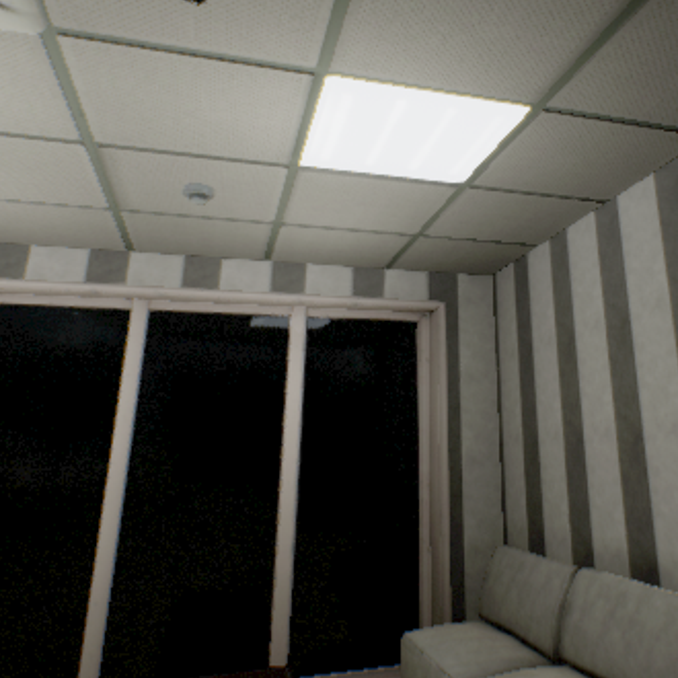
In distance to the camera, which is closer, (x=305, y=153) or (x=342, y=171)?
(x=305, y=153)

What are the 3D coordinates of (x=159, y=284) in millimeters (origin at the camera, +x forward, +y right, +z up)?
(5397, -1341, 473)

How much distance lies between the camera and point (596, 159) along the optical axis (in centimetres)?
330

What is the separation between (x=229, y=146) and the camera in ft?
11.1

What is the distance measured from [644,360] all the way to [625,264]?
1.95ft

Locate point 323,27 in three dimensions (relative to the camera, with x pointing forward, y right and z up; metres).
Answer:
(2.31, -0.06, 1.15)

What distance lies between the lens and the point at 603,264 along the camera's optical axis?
4.01 meters

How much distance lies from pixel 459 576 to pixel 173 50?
4.42m

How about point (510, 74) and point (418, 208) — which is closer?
point (510, 74)

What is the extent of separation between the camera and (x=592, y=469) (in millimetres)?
4172

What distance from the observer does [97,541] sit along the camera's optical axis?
208 inches

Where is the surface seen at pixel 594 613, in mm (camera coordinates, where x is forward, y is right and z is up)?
(3867, 1465, -1513)

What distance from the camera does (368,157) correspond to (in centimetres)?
343

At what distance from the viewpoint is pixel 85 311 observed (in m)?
5.47

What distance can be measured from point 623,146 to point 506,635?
3330mm

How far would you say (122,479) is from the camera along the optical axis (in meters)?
5.29

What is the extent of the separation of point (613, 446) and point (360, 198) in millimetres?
2159

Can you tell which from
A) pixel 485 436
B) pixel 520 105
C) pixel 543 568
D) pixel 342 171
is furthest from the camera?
pixel 485 436

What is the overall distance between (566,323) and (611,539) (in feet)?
4.55

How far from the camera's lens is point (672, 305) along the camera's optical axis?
3.33 metres

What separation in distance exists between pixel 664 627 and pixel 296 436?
9.84 feet

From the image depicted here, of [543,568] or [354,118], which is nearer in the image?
[354,118]

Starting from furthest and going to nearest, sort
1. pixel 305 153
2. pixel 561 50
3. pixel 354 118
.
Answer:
pixel 305 153 > pixel 354 118 > pixel 561 50
